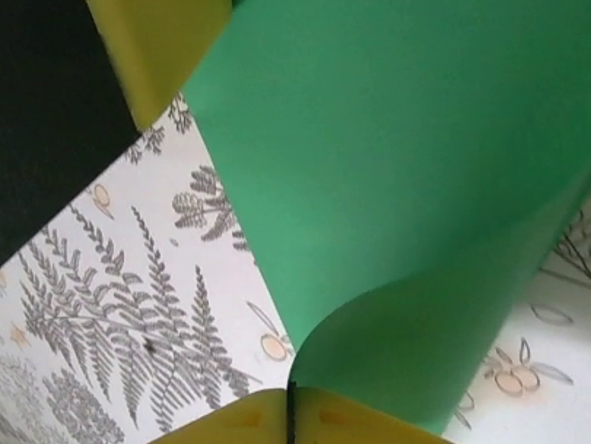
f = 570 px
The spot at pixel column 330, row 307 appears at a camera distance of 13 cm.
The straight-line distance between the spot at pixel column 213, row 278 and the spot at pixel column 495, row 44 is 10 cm.
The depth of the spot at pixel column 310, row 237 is 13 cm.
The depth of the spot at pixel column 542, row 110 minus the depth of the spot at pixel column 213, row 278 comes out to -7 cm.
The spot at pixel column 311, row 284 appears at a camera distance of 13 cm.
